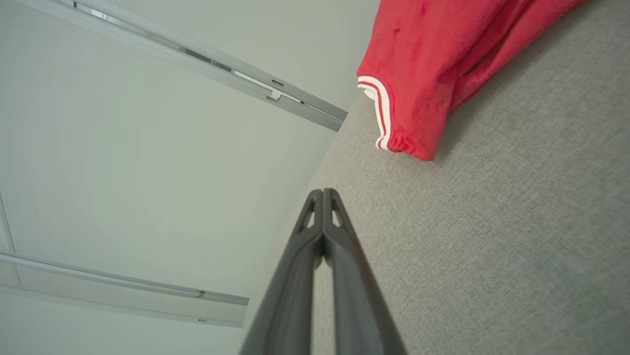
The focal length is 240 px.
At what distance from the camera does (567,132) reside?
119mm

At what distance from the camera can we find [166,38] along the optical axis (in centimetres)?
45.5

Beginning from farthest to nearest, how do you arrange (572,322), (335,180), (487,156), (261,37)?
(261,37)
(335,180)
(487,156)
(572,322)

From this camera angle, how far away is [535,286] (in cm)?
11.6

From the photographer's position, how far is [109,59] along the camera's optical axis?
0.46 metres

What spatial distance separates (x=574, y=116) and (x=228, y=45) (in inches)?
20.80

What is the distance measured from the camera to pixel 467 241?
0.15 metres

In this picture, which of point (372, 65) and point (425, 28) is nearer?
point (425, 28)

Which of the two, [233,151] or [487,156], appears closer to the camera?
[487,156]

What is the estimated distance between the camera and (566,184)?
0.12 m

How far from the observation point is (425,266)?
0.17 metres

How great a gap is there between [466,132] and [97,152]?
2.340 feet

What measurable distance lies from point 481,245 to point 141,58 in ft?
2.01

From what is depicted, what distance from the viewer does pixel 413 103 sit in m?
0.18

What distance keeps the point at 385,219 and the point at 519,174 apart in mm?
107

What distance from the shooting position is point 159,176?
1.948 ft

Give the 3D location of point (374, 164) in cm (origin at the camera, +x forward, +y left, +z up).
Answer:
(25.9, -6.3, 1.1)

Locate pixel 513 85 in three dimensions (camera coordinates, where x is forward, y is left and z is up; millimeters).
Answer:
(151, -126, 57)

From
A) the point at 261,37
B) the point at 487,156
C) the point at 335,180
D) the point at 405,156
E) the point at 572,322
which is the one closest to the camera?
the point at 572,322

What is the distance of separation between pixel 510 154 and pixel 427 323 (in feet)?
0.39

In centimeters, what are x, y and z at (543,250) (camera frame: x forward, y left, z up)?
(11.7, -11.4, -3.8)

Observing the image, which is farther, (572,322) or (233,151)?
(233,151)

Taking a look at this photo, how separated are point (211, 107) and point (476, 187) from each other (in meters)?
0.53
